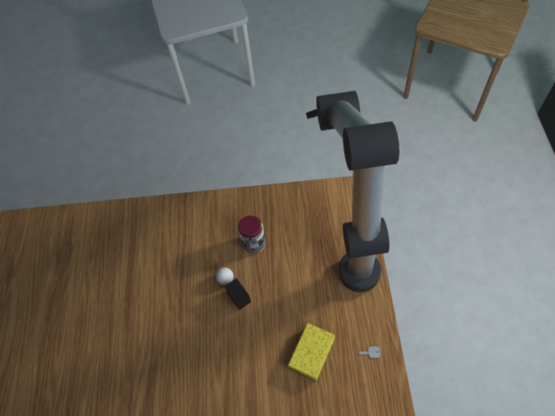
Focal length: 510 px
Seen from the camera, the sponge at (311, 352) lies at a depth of 114 centimeters.
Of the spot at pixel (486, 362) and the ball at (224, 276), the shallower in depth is the ball at (224, 276).
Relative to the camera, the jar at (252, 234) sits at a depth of 123 centimeters.
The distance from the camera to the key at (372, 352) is 116 centimeters.
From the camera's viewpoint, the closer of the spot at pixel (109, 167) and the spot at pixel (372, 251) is the spot at pixel (372, 251).
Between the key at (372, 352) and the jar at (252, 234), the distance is 39 centimeters.
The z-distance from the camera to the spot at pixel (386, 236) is 106 centimeters.
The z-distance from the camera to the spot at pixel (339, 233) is 133 centimeters.
